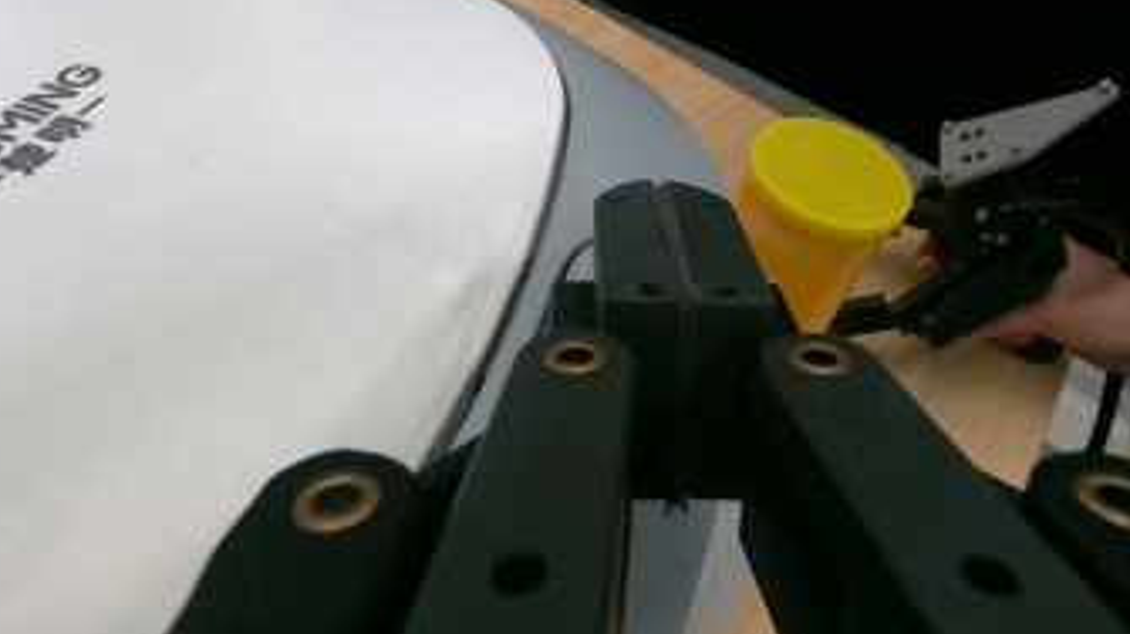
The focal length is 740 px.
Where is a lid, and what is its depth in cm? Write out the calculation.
Pixel: (828, 180)
Edges: (753, 141), (901, 215)
Size in the image = sqrt((901 - 753)^2 + (215 - 141)^2) = 165 px
Actual size ≈ 6.9 cm
Distance from the camera = focal length * actual size / size in the image = 740 * 6.9 / 165 = 30.9 cm
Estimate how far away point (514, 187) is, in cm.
12.5
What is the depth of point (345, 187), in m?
0.117
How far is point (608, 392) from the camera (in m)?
0.069
